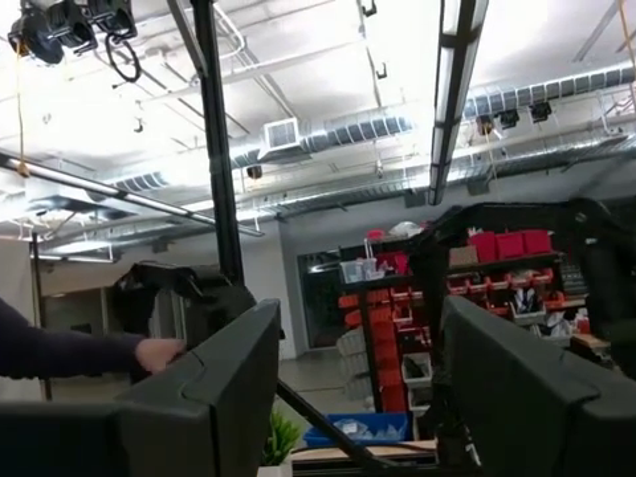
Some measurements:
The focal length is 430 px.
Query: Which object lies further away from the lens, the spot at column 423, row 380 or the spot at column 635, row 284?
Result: The spot at column 423, row 380 is deeper.
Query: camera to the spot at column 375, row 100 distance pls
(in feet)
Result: The spot at column 375, row 100 sits about 13.2 feet away.
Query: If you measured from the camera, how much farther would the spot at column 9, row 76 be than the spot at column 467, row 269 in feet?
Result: Roughly 2.4 feet farther from the camera.
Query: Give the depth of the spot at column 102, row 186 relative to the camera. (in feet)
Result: It's 13.4 feet away.
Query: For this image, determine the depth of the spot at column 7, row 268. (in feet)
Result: Around 7.5 feet.
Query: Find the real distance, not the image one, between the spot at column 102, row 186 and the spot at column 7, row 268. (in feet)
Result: Estimated: 6.5 feet.
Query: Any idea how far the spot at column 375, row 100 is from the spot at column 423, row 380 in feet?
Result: That's roughly 9.0 feet.
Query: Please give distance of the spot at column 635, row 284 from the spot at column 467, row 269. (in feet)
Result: About 5.8 feet apart.
